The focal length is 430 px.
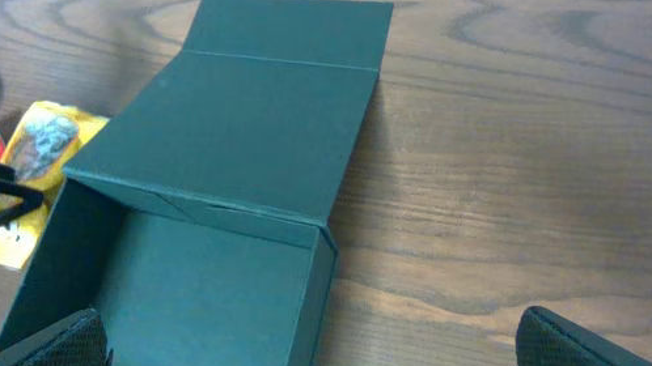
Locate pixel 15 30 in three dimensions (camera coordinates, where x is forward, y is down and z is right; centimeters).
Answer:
(46.5, -17.4, -35.5)

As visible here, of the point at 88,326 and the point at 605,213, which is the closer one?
the point at 88,326

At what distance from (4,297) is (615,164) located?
0.513m

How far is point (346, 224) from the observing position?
33.8cm

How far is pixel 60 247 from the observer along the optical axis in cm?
29.9

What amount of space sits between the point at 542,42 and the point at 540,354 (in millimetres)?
351

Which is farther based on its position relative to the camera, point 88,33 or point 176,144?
point 88,33

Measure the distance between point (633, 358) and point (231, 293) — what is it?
0.961ft

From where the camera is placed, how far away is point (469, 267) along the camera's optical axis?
0.315 meters

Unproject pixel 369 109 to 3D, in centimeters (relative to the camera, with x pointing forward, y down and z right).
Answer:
(37.1, -6.4, 3.7)

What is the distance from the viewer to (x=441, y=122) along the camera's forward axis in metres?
0.358

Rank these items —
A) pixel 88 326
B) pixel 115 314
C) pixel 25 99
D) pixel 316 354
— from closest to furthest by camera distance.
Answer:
pixel 88 326 < pixel 316 354 < pixel 115 314 < pixel 25 99

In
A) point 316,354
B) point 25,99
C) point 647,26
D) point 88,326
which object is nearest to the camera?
point 88,326

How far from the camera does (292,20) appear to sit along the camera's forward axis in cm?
41.5

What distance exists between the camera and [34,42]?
45.4 centimetres

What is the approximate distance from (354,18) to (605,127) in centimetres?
23.1

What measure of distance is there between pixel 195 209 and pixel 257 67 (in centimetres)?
16.3

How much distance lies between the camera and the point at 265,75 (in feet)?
1.284

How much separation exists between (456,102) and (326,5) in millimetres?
160

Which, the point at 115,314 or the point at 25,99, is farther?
the point at 25,99

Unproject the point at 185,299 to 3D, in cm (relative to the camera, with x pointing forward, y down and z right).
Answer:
(33.2, 9.3, -11.3)

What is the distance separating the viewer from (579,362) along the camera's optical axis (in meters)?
0.076

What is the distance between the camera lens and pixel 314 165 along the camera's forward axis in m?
0.300
